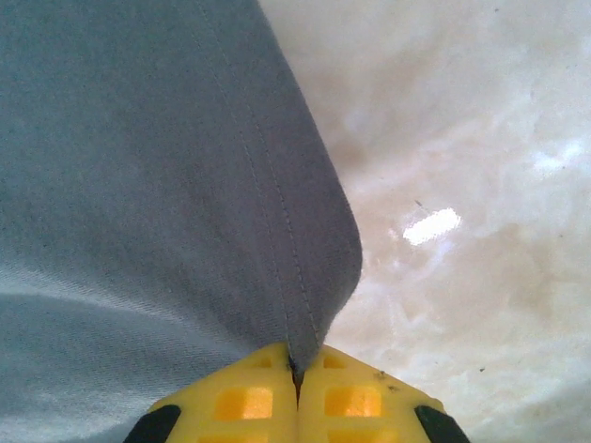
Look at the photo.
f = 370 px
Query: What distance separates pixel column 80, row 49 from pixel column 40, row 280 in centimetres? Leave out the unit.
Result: 7.9
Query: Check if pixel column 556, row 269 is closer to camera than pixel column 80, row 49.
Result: no
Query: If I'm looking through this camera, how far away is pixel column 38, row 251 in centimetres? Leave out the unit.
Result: 12.6
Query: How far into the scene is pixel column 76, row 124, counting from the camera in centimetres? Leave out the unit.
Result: 11.9
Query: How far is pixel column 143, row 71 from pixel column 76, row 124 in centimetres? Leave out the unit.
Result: 2.9
